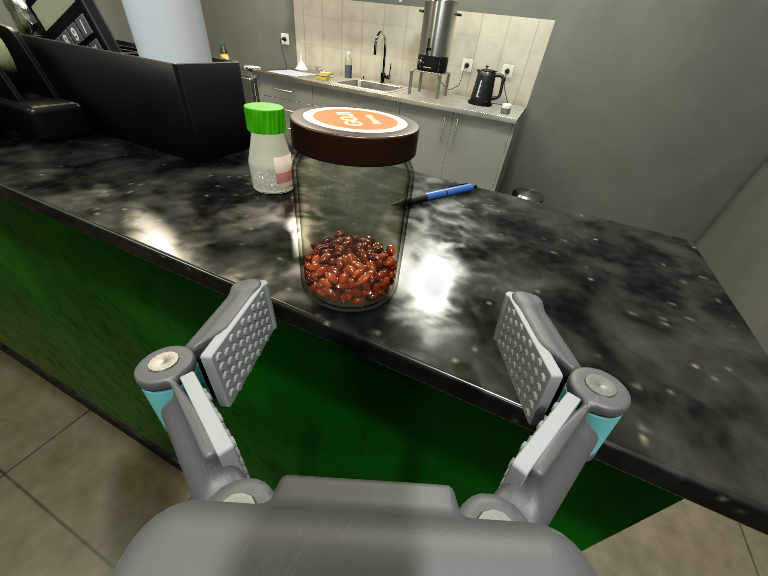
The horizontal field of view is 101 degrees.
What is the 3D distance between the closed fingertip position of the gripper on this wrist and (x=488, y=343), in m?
0.105

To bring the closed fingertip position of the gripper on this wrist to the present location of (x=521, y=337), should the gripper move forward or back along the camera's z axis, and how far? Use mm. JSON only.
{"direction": "back", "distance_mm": 26}

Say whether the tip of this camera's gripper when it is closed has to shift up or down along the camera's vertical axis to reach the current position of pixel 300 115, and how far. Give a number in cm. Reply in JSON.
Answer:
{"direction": "up", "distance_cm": 10.1}

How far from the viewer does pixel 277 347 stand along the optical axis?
35.8 centimetres

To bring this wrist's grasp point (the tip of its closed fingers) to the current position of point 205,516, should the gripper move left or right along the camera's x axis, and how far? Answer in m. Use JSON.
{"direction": "left", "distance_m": 0.028}

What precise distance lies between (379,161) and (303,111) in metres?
0.059

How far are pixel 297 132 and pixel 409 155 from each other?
0.058m

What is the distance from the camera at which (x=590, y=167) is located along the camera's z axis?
2.569 meters

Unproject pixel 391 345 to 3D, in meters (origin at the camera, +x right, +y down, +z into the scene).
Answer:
(0.005, 0.036, 0.201)

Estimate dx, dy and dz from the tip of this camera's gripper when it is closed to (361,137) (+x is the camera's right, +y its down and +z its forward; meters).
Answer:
(-0.011, -0.079, 0.013)

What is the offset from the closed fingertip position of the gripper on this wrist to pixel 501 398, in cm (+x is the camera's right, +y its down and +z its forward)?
(6.6, 5.4, 4.4)

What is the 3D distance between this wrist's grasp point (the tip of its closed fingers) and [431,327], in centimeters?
8.9

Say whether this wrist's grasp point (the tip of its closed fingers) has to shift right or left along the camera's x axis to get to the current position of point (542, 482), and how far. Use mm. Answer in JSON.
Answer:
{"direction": "right", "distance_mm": 35}

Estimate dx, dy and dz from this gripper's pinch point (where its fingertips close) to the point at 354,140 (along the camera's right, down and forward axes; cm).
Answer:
(-1.4, -7.8, 1.3)

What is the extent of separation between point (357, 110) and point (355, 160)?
58mm

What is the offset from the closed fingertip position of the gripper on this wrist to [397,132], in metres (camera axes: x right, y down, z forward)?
(0.006, -0.088, 0.025)

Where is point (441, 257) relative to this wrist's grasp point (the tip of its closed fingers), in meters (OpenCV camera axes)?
(0.052, -0.036, 0.150)

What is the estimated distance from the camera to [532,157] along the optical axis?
8.865 feet

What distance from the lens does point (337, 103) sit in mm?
2565

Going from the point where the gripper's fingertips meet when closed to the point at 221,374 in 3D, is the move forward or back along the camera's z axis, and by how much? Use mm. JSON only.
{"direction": "back", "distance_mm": 36}
